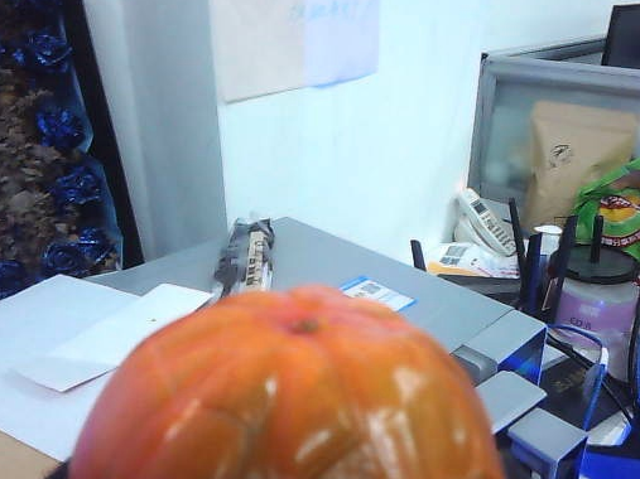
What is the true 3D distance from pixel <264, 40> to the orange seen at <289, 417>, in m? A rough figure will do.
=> 0.68
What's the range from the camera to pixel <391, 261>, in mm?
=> 549
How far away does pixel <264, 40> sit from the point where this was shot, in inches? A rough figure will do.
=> 27
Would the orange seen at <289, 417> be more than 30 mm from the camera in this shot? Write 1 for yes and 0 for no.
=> 1
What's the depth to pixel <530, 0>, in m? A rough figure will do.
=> 1.30
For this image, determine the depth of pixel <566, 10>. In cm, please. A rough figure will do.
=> 144
